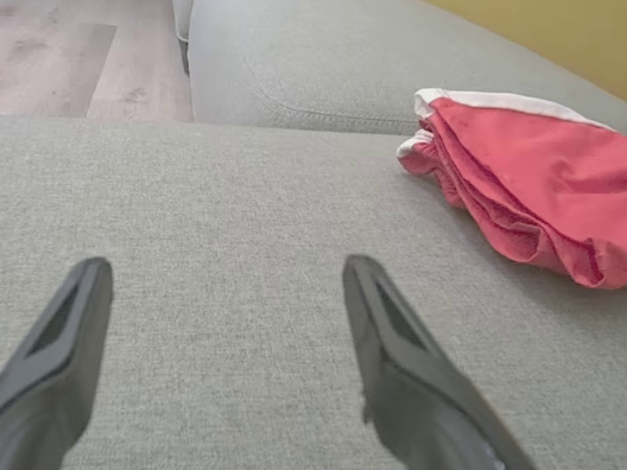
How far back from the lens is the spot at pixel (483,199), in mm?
312 mm
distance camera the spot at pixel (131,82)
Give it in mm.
1620 mm
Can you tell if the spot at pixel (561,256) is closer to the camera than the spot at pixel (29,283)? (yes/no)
no
